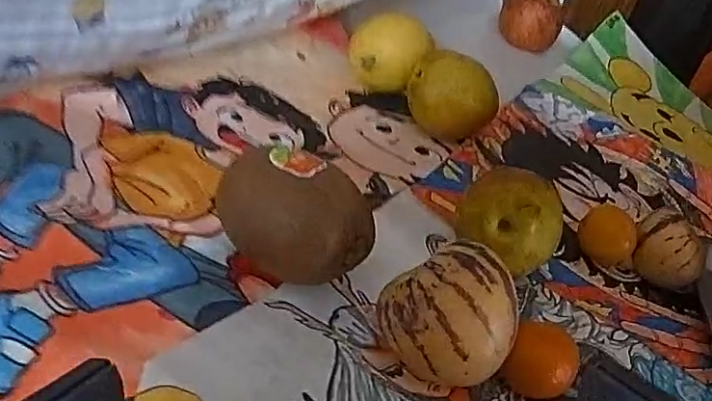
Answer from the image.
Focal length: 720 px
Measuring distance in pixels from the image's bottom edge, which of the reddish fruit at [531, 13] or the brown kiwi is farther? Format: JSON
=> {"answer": "the reddish fruit"}
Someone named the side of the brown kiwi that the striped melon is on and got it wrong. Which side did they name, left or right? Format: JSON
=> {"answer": "left"}
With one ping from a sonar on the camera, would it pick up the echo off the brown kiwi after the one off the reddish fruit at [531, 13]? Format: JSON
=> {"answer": "no"}
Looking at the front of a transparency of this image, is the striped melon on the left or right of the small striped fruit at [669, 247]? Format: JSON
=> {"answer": "left"}
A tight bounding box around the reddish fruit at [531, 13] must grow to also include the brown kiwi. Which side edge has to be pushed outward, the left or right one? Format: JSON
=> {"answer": "left"}
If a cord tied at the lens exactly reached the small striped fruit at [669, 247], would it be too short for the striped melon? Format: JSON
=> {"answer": "no"}
